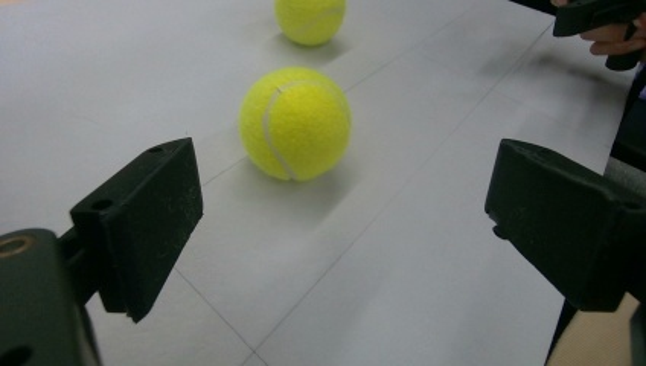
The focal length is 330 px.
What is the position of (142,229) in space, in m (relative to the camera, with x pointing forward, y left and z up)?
(0.069, 0.038, -0.010)

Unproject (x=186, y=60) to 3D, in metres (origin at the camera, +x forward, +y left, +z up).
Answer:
(0.287, 0.119, 0.107)

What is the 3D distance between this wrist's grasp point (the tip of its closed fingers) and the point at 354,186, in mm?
111

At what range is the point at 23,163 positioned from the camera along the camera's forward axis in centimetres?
19.4

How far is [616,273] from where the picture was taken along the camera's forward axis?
0.218 ft

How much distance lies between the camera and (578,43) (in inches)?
16.32

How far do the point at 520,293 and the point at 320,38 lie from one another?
10.26 inches

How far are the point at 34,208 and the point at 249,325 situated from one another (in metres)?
0.134

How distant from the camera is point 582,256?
6.9 centimetres

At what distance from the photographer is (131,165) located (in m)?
0.078

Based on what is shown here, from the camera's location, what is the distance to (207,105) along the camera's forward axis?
25.1cm

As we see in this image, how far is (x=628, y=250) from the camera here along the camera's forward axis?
0.064 m

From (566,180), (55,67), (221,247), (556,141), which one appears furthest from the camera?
(556,141)

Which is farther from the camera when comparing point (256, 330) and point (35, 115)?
point (35, 115)

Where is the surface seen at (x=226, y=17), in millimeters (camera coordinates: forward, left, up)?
(346, 101, 174)

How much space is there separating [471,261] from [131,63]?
0.298 meters

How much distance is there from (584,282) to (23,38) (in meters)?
0.397

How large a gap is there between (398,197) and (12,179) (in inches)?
8.98

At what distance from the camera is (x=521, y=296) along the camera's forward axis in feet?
0.597

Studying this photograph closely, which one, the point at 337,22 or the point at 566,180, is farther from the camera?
the point at 337,22

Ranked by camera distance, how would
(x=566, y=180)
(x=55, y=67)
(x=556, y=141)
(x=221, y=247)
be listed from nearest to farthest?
(x=566, y=180)
(x=221, y=247)
(x=55, y=67)
(x=556, y=141)

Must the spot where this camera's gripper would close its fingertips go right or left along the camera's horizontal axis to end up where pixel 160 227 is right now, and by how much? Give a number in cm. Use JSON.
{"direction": "left", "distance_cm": 4.2}

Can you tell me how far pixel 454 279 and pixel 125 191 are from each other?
0.560ft

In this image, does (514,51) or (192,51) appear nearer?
(192,51)

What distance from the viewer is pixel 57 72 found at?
25.4 centimetres

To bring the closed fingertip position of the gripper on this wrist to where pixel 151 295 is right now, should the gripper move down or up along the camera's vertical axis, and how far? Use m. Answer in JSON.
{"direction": "down", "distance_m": 0.029}

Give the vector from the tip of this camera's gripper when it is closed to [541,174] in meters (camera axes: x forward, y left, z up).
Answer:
(-0.029, -0.048, -0.003)
